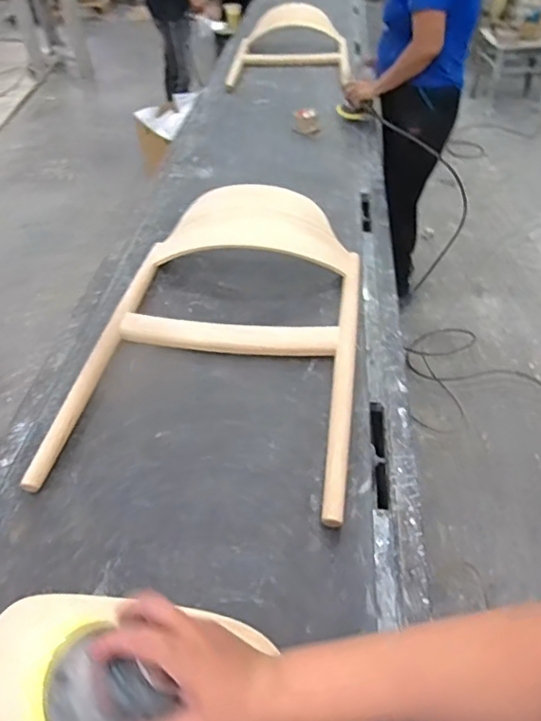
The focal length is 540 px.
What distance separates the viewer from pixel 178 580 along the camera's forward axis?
0.775m

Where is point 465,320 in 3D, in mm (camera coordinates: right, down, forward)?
(782, -162, 2175)

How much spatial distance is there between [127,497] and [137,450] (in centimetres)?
8.6

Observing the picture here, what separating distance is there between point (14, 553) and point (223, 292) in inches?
26.23

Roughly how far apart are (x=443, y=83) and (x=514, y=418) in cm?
112.6

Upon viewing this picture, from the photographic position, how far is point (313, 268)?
1240mm

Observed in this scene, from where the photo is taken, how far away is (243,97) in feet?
7.326

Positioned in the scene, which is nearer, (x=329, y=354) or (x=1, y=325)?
(x=329, y=354)

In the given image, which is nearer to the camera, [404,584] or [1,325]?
[404,584]

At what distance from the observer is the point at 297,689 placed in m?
0.391

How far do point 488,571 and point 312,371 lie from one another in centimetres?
86.7

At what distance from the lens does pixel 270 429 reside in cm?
96.2

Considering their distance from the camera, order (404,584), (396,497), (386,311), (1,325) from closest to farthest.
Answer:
(404,584) < (396,497) < (386,311) < (1,325)

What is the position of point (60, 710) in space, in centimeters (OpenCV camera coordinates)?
(-15.6, 26.0, 40.9)

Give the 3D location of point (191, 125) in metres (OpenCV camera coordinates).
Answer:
(-0.298, -0.883, 2.045)

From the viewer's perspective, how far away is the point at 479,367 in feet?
6.639

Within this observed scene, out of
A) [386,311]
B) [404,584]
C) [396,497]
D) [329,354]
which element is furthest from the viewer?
[386,311]

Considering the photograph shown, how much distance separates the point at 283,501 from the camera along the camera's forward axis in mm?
852

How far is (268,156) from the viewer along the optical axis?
1.790 metres

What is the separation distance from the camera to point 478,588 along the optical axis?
1396 millimetres

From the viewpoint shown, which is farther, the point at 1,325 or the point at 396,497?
the point at 1,325

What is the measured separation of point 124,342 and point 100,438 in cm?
22.8

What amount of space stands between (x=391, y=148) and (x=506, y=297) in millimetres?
839
